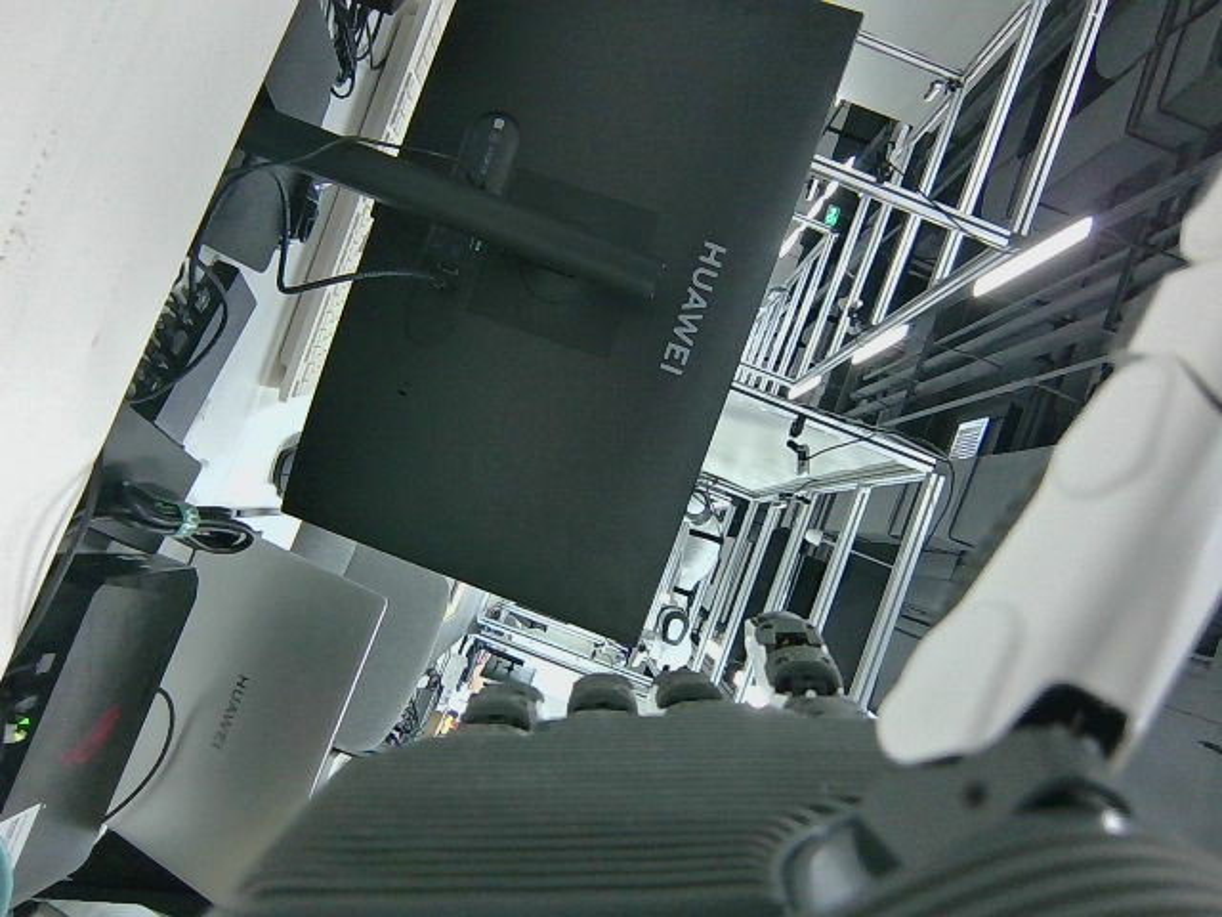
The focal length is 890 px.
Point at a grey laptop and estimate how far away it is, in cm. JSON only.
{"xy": [277, 635], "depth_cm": 81.0}
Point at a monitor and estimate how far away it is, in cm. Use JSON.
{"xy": [510, 425], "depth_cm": 70.0}
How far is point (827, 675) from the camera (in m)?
0.163
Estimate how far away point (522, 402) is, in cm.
69.9
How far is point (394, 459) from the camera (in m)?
0.712
